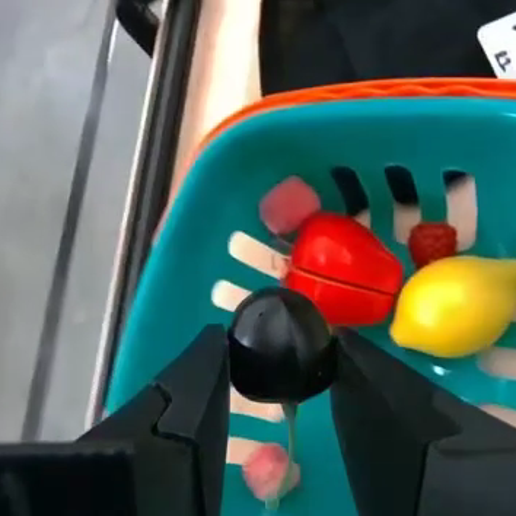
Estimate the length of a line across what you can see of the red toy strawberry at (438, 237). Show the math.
Real size ≈ 2.2 cm
Opposite edges: (410, 250), (455, 231)
Size in the image = sqrt((455 - 410)^2 + (250 - 231)^2) = 49 px
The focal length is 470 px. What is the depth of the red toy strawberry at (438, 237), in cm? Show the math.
Depth = focal length * real size / size in the image = 470 * 2.2 / 49 = 21.1 cm
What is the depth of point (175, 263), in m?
0.21
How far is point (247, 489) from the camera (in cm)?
24.4
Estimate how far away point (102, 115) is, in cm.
175.6
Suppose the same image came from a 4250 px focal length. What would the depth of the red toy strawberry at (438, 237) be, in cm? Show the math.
Depth = focal length * real size / size in the image = 4250 * 2.2 / 49 = 190.8 cm
